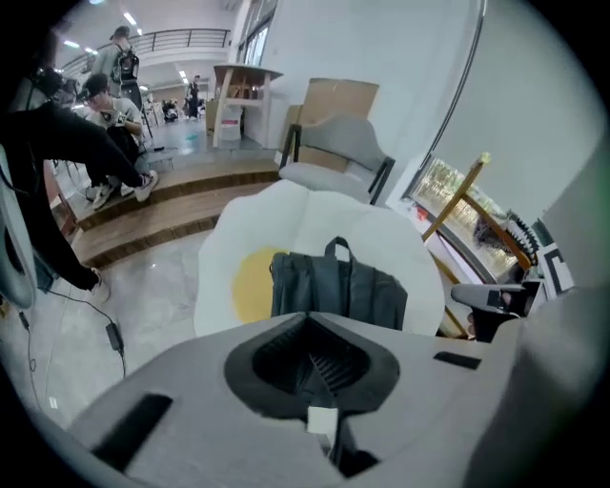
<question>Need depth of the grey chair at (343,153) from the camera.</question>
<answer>78.2 cm</answer>
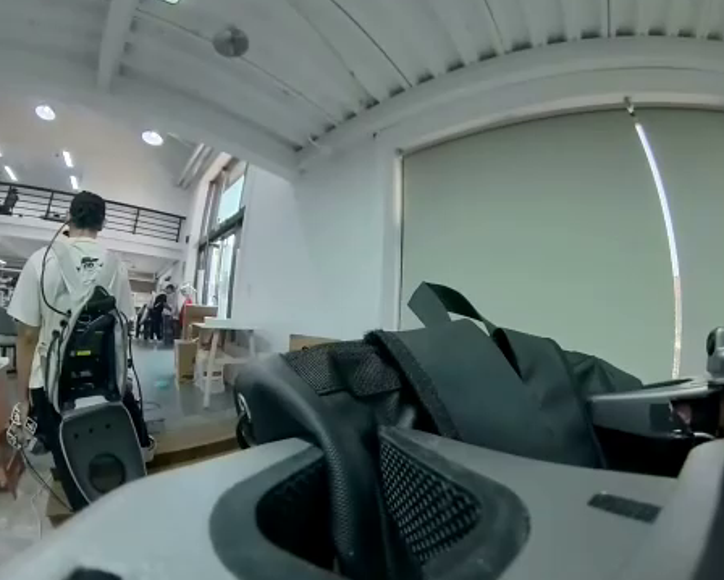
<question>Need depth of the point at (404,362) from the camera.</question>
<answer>11.4 cm</answer>
